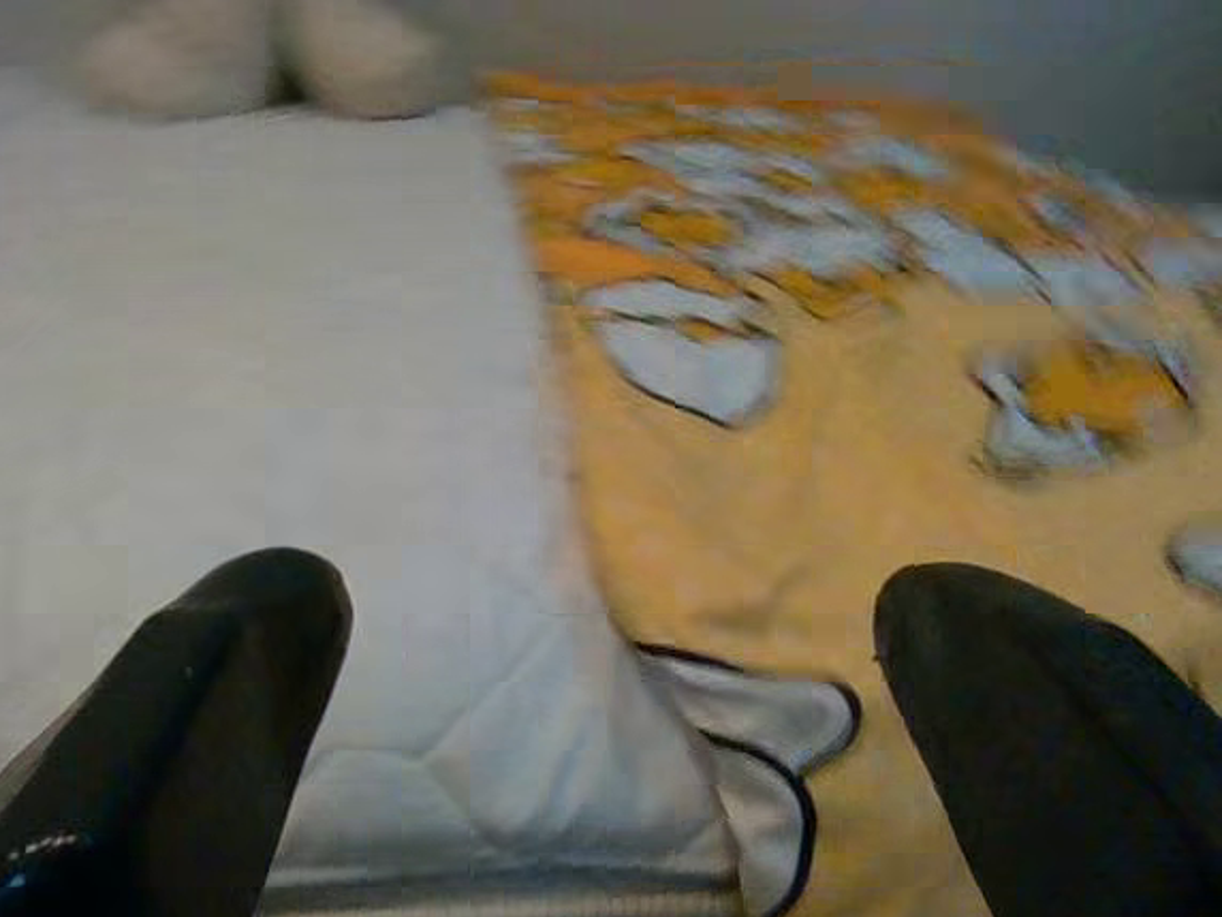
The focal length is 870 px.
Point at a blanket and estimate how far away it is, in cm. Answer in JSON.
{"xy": [868, 338], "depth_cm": 60.8}
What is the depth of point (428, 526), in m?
0.438
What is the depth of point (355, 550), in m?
0.422
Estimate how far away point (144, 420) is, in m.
0.502
